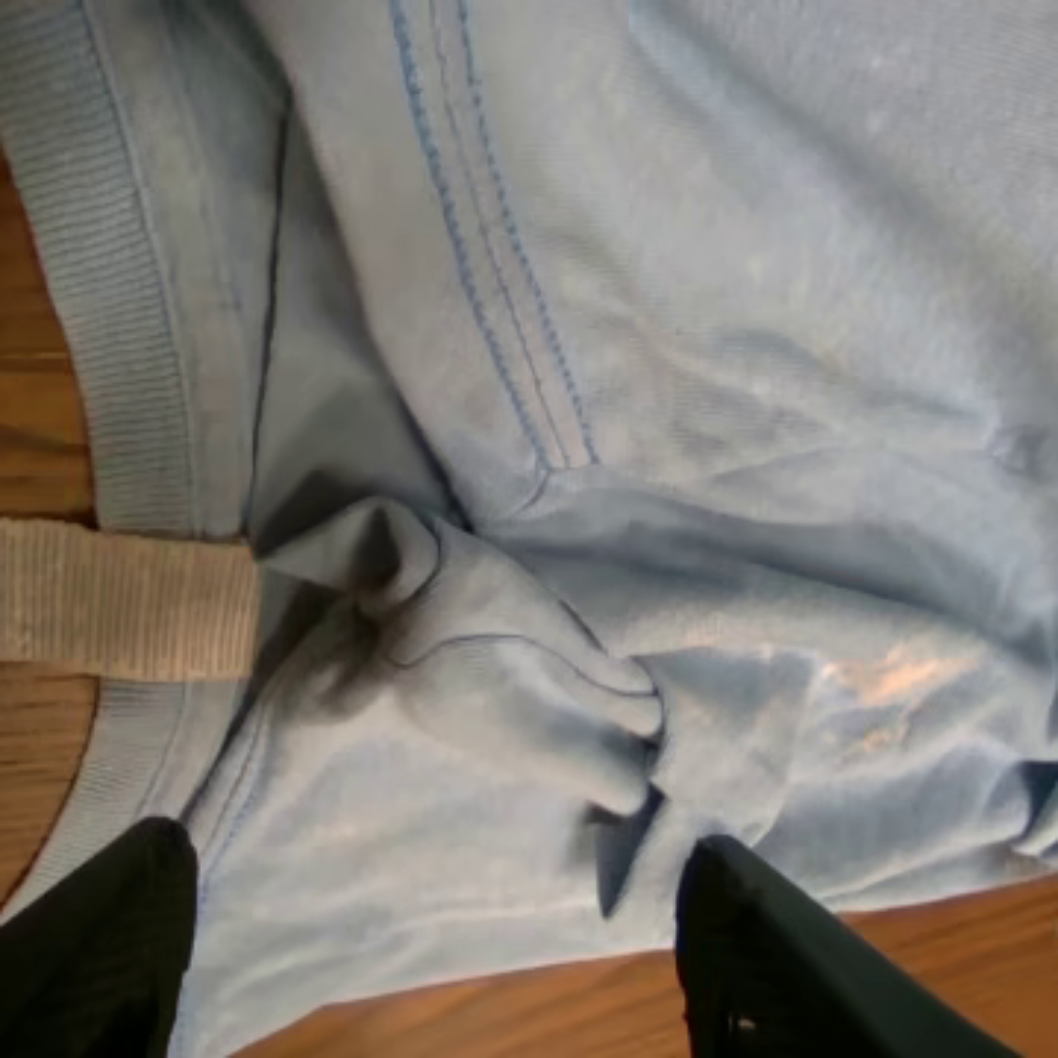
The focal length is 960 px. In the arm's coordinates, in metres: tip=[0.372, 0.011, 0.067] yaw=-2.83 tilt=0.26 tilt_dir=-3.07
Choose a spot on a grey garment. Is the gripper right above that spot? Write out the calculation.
Grey garment: pixel (750, 368)
Spot straight below the gripper: (337, 543)
Offset right in the picture: about 0.075 m
Offset up in the picture: about 0.020 m
Picture right, in the arm's axes = (cos(yaw), sin(yaw)) = (cos(-2.83), sin(-2.83)) = (-0.952, -0.307)
Picture up, in the arm's axes = (-sin(yaw), cos(yaw)) = (0.307, -0.952)
Move = offset right * picture right + offset up * picture up = 0.075 * (-0.952, -0.307) + 0.020 * (0.307, -0.952) = (-0.065, -0.042) m
Goal = tip + move = (0.372, 0.011) + (-0.065, -0.042) = (0.307, -0.031) m
Length of the move = sqrt((-0.065)^2 + (-0.042)^2) = 0.077 m
Lined up (within 0.02 m)? 0.077 >= 0.02, so no
